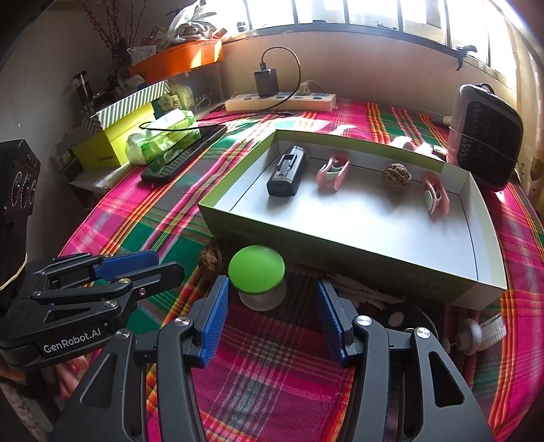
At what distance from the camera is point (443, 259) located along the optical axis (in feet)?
0.415

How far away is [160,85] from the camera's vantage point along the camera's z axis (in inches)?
13.85

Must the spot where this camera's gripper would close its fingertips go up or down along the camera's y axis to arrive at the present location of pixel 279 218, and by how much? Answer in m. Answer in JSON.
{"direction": "up", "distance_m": 0.045}

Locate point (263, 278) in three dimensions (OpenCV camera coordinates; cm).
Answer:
(-0.4, 2.8, 11.2)

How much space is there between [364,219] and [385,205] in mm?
30

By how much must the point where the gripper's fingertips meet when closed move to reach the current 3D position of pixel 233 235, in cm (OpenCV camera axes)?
(-2.9, -3.1, 2.9)

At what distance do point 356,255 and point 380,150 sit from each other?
0.143 meters

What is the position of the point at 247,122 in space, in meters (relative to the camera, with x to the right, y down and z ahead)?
(-0.045, -0.203, 0.364)

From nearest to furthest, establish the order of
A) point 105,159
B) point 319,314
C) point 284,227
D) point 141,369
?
point 141,369 < point 319,314 < point 284,227 < point 105,159

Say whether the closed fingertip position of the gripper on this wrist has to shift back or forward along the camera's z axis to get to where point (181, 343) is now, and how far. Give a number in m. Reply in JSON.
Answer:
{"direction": "back", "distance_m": 0.065}

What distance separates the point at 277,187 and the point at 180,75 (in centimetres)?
46.6

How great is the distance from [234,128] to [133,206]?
226mm

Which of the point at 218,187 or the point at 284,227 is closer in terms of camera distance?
the point at 284,227

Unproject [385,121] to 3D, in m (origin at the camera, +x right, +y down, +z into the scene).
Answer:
(0.221, -0.206, 0.322)

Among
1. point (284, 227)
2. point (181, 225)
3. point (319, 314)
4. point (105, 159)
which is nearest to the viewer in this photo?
point (319, 314)

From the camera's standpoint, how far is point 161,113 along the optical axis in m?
0.496

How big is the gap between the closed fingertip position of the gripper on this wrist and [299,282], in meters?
0.021

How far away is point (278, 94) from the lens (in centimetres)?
41.6

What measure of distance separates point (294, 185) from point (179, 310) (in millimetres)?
143

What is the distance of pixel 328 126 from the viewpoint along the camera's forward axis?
300mm

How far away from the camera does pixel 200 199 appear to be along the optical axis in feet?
0.710

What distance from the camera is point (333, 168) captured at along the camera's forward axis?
0.198 m

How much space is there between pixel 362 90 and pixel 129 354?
2.015 ft

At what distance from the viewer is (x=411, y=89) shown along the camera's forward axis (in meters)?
0.349

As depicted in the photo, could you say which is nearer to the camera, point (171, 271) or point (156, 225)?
point (171, 271)

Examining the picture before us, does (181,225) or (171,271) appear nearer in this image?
(171,271)

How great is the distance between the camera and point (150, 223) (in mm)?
204
